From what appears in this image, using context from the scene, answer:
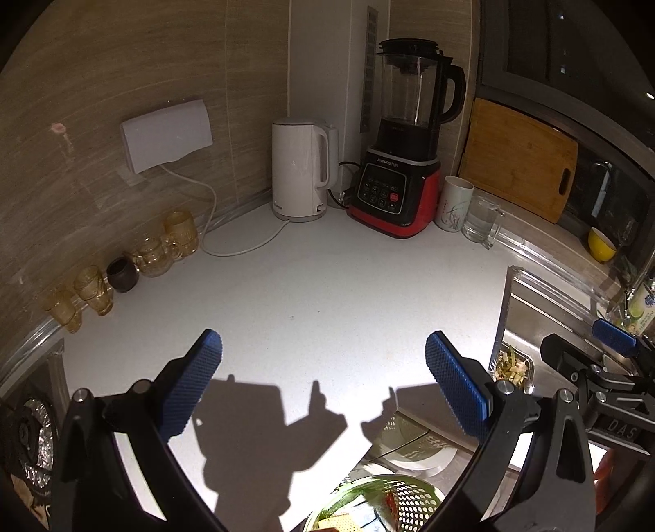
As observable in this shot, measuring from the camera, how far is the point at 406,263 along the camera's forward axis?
0.527 m

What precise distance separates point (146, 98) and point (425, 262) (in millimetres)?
706

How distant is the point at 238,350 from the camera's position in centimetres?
35.7

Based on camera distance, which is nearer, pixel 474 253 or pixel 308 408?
pixel 308 408

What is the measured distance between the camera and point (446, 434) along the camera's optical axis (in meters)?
0.257

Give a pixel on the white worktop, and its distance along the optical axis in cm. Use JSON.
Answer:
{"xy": [328, 287], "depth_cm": 46.9}

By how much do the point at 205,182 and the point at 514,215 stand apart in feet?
2.775

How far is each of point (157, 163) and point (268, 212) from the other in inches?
13.79

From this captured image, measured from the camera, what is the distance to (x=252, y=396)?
0.988 feet

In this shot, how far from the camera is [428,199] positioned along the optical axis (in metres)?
0.566

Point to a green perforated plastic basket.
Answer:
(409, 503)

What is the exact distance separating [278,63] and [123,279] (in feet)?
2.188

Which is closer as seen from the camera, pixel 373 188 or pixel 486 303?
pixel 486 303

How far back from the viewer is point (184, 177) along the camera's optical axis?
1.634 feet

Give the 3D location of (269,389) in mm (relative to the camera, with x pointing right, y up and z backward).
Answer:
(-74, -171, -312)

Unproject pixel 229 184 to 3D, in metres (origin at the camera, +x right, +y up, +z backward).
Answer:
(-0.252, 0.217, -0.618)

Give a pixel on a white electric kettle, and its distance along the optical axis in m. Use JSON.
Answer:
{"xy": [301, 172], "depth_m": 0.564}

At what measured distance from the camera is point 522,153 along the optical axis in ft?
1.774

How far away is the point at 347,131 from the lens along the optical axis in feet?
1.918

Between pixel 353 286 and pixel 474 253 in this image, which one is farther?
pixel 474 253
